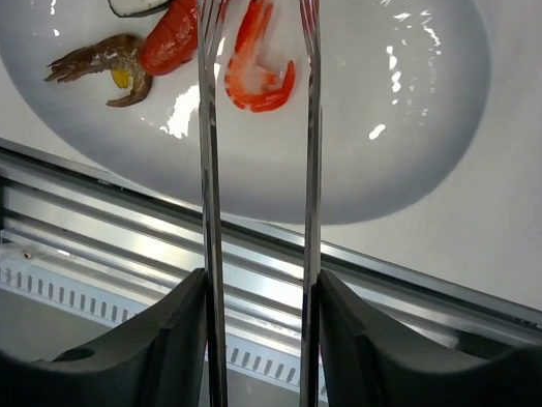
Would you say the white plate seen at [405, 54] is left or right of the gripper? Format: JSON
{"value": "right"}
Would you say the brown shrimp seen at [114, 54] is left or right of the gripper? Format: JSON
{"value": "left"}
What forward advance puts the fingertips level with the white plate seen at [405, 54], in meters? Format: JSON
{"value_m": 0.161}
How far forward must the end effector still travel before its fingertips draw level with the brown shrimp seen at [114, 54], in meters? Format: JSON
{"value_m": 0.184}
